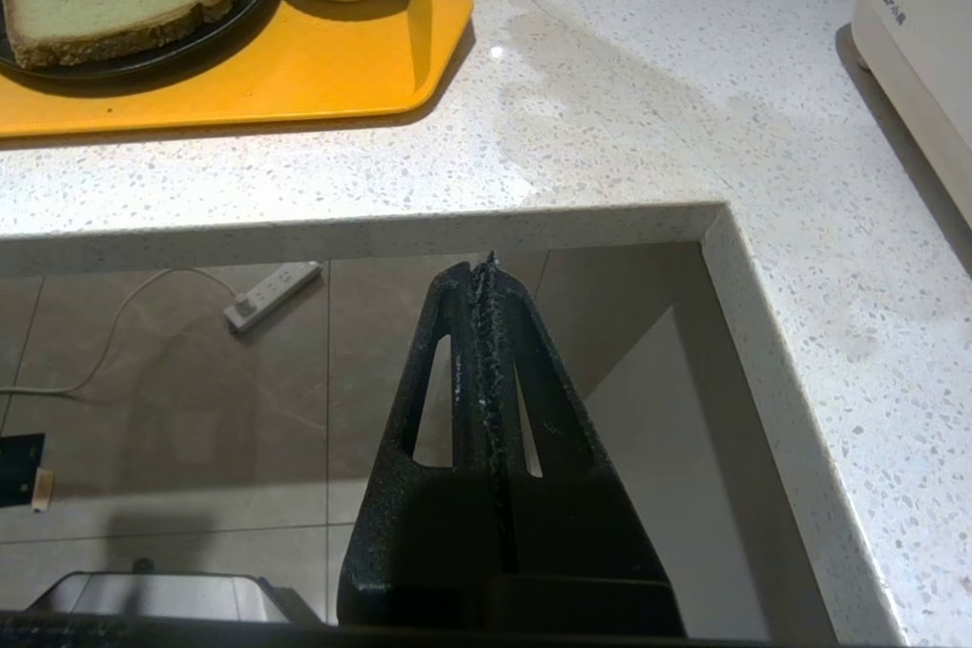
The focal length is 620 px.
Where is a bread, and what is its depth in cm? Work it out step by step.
Location: (82, 14)
Endpoints: (5, 19), (219, 19)
Apparent size = 219 - 5 = 214 px
Physical size ≈ 12.6 cm
Distance from the camera = focal length · physical size / apparent size = 620 · 12.6 / 214 = 36.5 cm
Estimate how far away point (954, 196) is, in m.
0.312
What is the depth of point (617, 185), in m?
0.340
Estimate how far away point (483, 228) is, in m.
0.343
